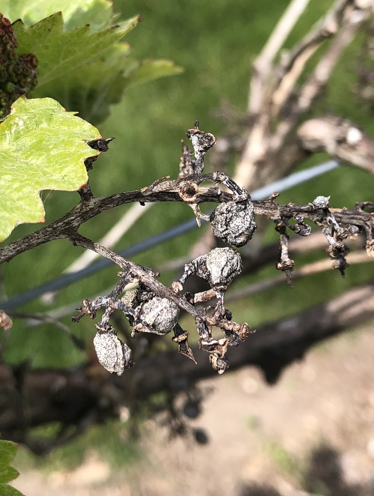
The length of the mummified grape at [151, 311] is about 1 cm.
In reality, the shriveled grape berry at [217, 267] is 1 cm wide.
